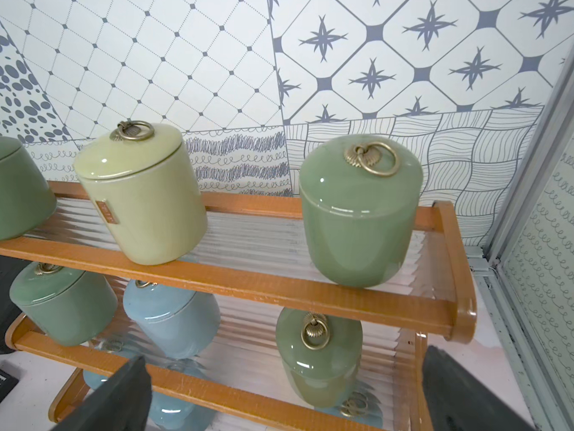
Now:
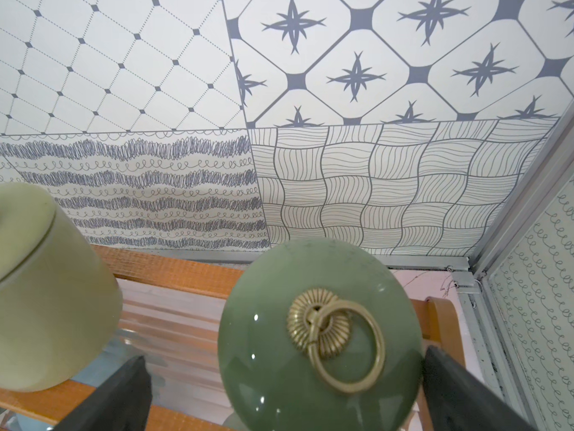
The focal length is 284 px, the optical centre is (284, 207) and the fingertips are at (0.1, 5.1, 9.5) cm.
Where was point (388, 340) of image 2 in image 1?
[402, 157]
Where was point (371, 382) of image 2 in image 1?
[393, 171]
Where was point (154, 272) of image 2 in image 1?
[228, 202]
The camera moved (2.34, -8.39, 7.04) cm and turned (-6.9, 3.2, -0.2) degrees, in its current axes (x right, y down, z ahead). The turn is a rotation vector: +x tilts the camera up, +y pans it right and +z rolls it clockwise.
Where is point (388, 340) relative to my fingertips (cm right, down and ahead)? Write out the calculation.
In image 1: (402, 157)
Lens distortion: small
Corrected for the turn = (402, 157) rotated by (6.9, -3.2, 0.2) degrees = (387, 123)
Disparity in y = 123 - 340 = -217 px
Pixels from centre = 123 - 207 = -84 px
Depth = (focal length · move down - pixels from centre · move ahead) / disparity = (284 · (-8.39) - (-84) · 7.04) / (-217) = (-2382.76 - (-591.36)) / (-217) = -1791.4 / (-217) = 8.3 cm
Right of the camera ≈ 3.0 cm
Down from the camera ≈ 3.6 cm
From the fingertips = (right, down, depth) - fingertips = (3.0, 3.6, 8.3) - (0.1, 5.1, 9.5) = (2.9, -1.5, -1.2) cm
Would the fingertips close on that exact spot? no
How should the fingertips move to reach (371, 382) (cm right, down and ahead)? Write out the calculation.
In image 1: (393, 171)
Lens distortion: small
Corrected for the turn = (393, 171) rotated by (6.9, -3.2, 0.2) degrees = (378, 137)
Disparity in y = 137 - 382 = -245 px
Pixels from centre = 137 - 207 = -70 px
Depth = (focal length · move down - pixels from centre · move ahead) / disparity = (284 · (-8.39) - (-70) · 7.04) / (-245) = (-2382.76 - (-492.8)) / (-245) = -1889.96 / (-245) = 7.7 cm
Right of the camera ≈ 2.4 cm
Down from the camera ≈ 4.4 cm
From the fingertips = (right, down, depth) - fingertips = (2.4, 4.4, 7.7) - (0.1, 5.1, 9.5) = (2.3, -0.7, -1.8) cm
Would the fingertips close on that exact spot? maybe
